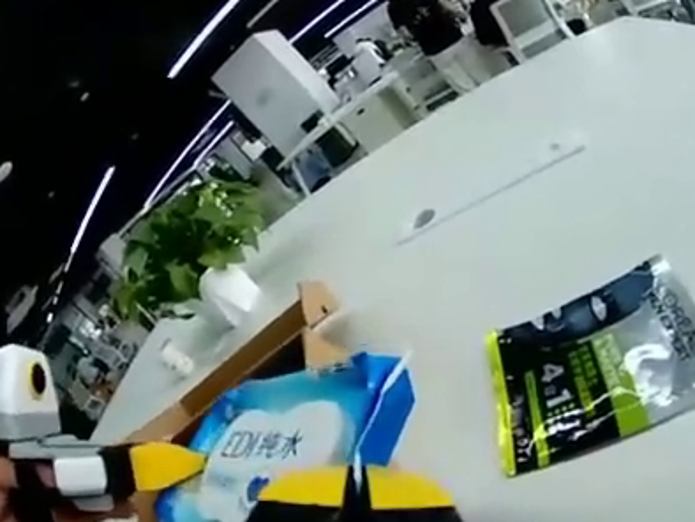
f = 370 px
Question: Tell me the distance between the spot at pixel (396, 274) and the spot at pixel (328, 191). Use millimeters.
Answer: 673 mm

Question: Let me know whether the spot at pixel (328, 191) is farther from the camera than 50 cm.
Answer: Yes

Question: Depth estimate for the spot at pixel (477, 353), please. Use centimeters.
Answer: 27.9 cm

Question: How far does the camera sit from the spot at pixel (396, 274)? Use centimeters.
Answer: 46.3 cm

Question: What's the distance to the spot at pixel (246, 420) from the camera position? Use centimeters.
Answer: 16.8 cm

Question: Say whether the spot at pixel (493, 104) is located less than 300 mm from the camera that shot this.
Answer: No

